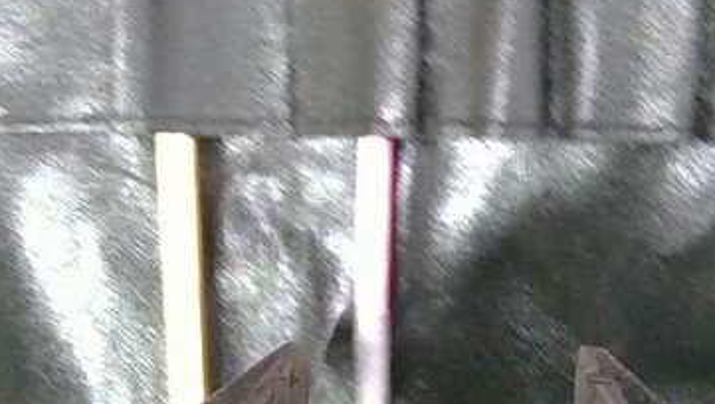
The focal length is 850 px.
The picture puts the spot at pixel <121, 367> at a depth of 17cm.
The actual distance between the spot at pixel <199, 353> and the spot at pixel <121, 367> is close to 2cm.
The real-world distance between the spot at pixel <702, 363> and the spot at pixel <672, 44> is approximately 5cm.
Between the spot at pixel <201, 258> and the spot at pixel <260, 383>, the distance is 4cm.
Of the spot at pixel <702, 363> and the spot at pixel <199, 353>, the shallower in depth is the spot at pixel <702, 363>.
